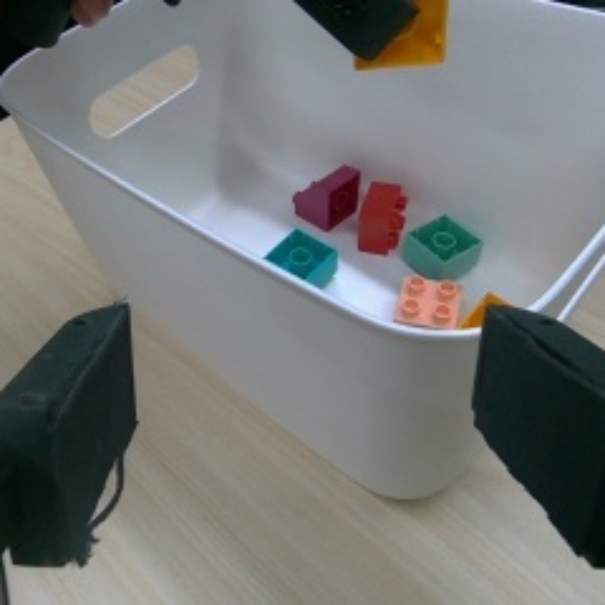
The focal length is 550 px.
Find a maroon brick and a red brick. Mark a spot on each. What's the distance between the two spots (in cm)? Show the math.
Maroon brick: pixel (328, 197), depth: about 33.8 cm
Red brick: pixel (379, 218), depth: about 32.2 cm
Difference across the image: about 3.1 cm
Depth difference = 33.8 - 32.2 = 1.6 cm
Total distance = sqrt(difference across the image^2 + depth difference^2) = sqrt(3.1^2 + 1.6^2) = 3.5 cm
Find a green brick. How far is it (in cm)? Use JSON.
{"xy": [442, 243], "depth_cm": 32.3}
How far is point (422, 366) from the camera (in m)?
0.148
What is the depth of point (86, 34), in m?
0.280
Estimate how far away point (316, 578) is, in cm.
23.8
